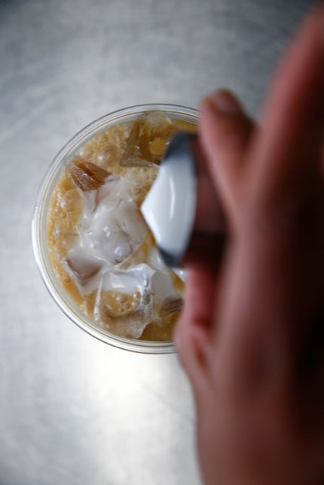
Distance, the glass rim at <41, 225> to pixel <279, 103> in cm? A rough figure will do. 14 cm
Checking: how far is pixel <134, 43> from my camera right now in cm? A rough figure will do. 33 cm
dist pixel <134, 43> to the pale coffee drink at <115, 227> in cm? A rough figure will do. 10 cm
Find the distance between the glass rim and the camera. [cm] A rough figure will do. 29 cm
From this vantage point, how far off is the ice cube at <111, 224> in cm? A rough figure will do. 27 cm
